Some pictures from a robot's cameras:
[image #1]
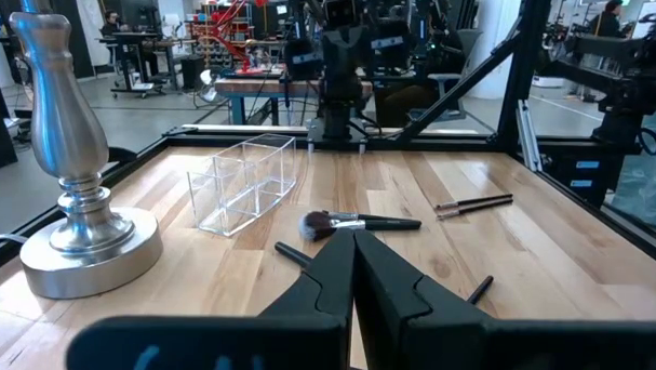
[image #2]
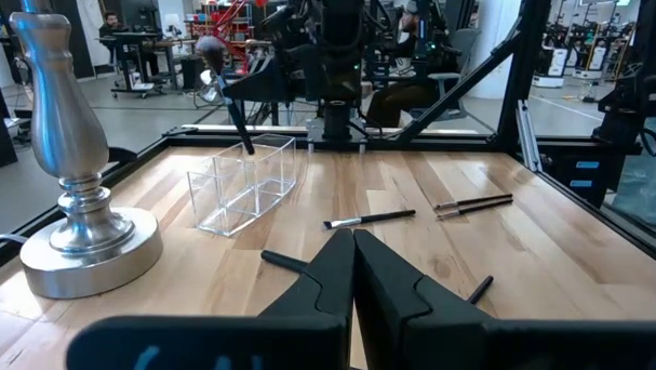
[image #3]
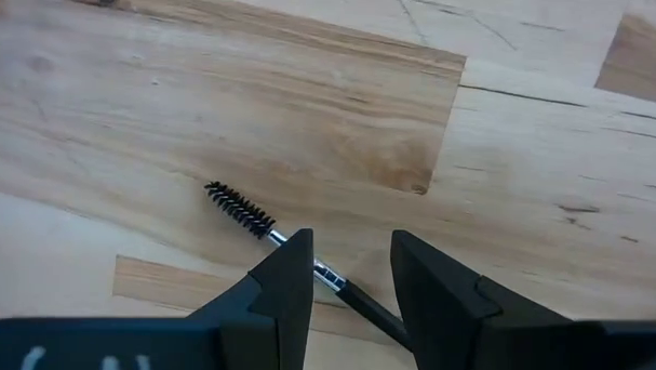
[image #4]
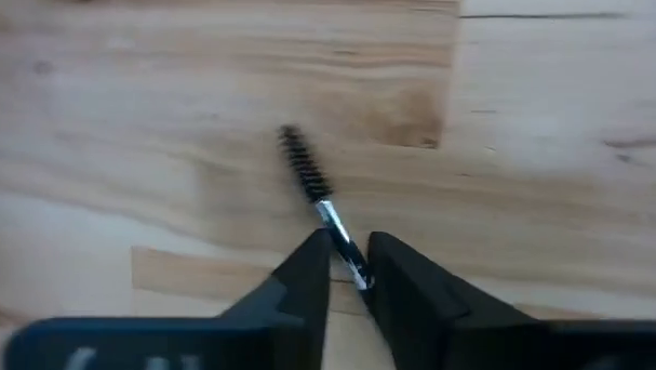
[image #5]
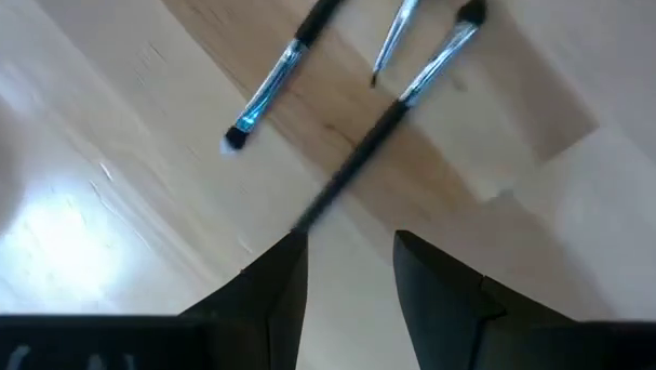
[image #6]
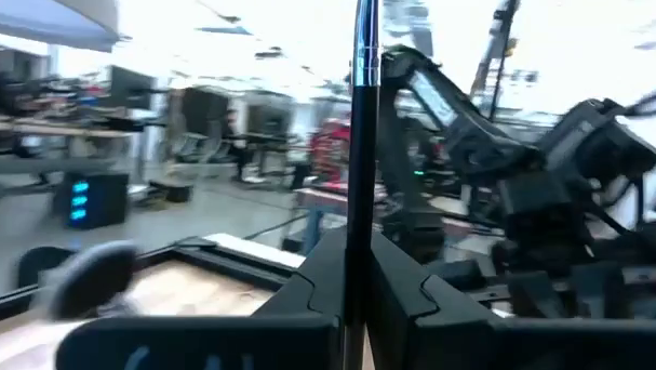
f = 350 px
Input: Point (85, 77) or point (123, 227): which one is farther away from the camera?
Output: Point (85, 77)
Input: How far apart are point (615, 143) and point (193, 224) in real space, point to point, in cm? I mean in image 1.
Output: 90.4 cm
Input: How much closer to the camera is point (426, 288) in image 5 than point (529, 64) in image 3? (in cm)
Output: 2.3 cm
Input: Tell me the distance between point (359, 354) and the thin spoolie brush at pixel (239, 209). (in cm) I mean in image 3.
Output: 6.9 cm
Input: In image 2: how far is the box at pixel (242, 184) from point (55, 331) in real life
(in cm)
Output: 29.3 cm
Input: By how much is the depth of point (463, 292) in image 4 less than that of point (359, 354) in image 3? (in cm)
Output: 6.1 cm
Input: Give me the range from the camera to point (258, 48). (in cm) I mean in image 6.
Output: 433.1 cm
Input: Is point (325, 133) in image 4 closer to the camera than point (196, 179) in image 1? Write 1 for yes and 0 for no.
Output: 1
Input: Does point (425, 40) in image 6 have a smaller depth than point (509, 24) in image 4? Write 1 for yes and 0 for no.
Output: 0
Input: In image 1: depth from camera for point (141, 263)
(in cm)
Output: 35.4 cm
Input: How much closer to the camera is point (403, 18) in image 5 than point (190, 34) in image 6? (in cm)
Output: 397.3 cm
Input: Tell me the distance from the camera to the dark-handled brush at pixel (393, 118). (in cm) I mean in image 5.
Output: 12.8 cm
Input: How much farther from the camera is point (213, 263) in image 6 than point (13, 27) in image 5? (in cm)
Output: 41.3 cm
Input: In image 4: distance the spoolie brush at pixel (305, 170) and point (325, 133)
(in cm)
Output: 1.2 cm
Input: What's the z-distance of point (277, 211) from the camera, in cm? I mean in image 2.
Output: 45.9 cm
